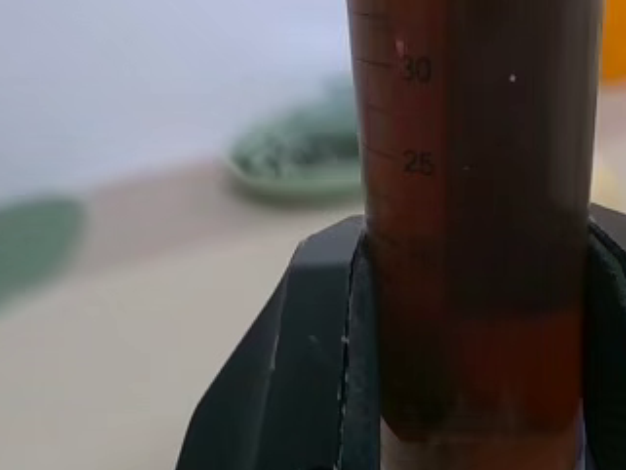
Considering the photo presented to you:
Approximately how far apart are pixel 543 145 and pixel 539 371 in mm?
25

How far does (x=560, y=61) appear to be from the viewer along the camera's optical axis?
0.069 metres

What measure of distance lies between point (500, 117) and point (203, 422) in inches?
1.47

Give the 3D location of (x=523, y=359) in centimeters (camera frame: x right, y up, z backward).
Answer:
(2.2, -1.3, -8.1)

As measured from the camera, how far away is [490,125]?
0.071 meters

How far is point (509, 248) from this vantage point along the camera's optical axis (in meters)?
0.075

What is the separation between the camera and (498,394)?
0.272 ft

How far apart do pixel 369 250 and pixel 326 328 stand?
1.8cm

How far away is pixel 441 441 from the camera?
0.289ft

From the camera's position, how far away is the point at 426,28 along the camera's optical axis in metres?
0.069

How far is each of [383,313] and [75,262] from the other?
437mm

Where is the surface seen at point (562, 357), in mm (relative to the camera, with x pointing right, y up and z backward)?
(27, -13, -82)

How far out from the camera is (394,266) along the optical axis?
8.2 centimetres

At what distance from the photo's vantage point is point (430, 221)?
0.077 meters

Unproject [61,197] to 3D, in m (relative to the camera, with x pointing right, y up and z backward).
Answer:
(-0.191, 0.030, -0.619)

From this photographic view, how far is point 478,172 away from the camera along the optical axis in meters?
0.073

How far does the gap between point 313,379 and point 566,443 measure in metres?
0.039
